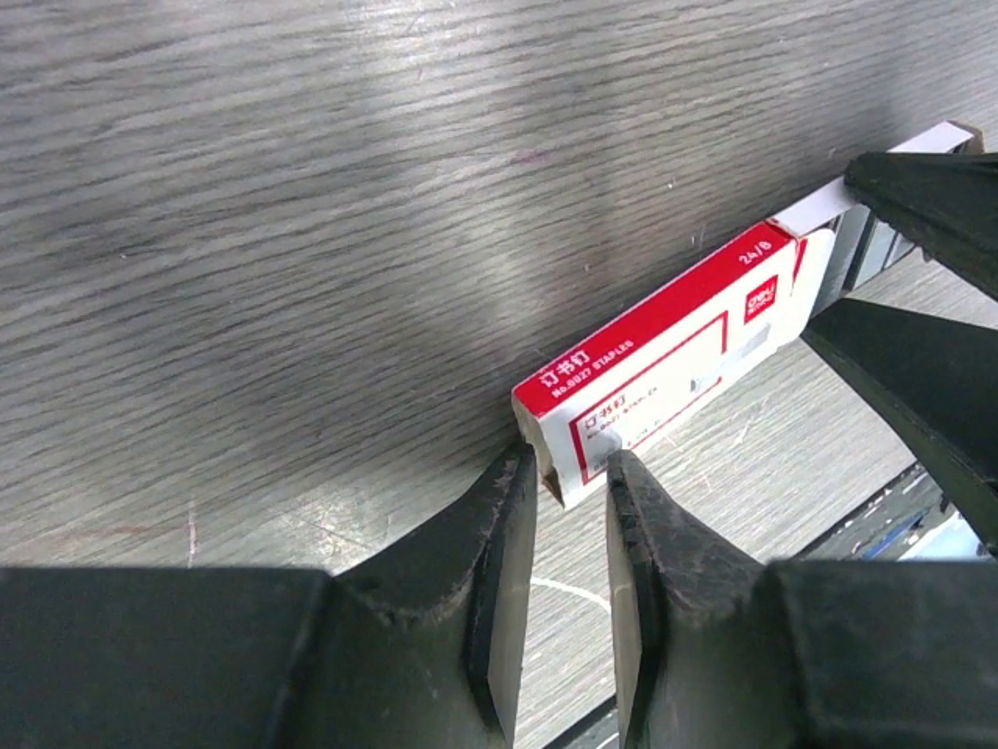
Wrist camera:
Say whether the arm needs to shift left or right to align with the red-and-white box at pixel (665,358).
Right
